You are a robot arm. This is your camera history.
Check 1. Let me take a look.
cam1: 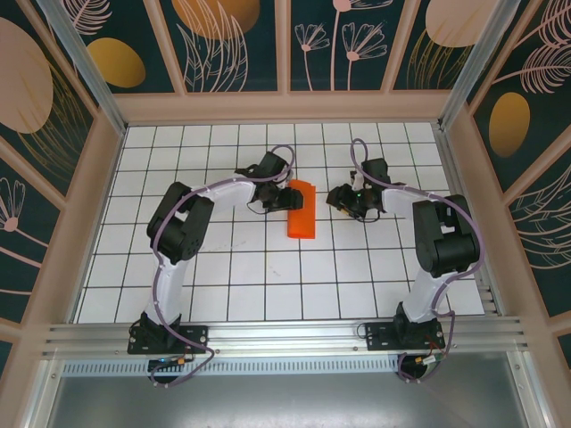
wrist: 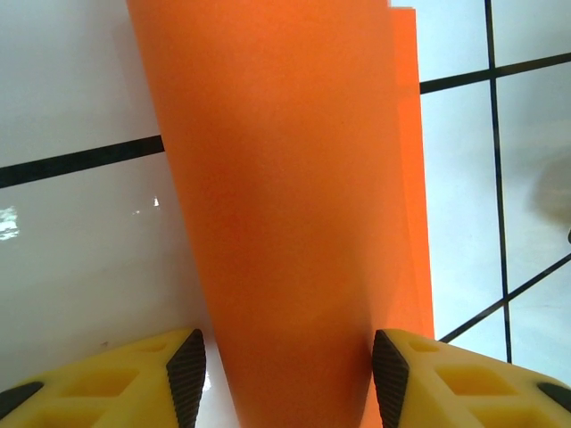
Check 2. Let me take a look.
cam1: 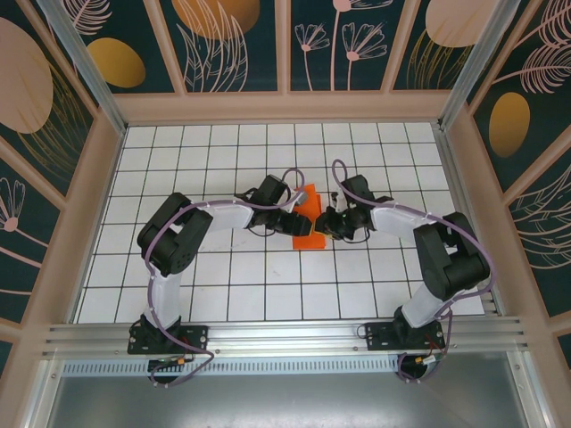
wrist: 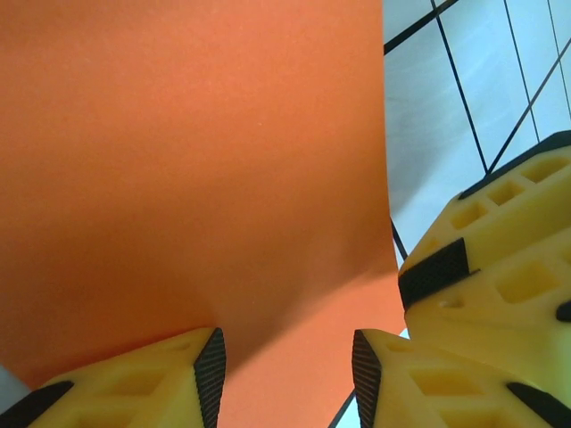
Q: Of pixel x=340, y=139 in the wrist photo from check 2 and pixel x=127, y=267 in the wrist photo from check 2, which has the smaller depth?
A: Pixel x=127, y=267 in the wrist photo from check 2.
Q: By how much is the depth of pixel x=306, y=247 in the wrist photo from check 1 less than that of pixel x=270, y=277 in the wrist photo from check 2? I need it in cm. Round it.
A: 3 centimeters.
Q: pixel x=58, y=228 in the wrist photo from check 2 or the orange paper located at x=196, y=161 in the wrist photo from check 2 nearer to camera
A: Pixel x=58, y=228 in the wrist photo from check 2.
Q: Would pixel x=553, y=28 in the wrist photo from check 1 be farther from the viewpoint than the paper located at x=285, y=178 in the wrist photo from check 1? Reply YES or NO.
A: YES.
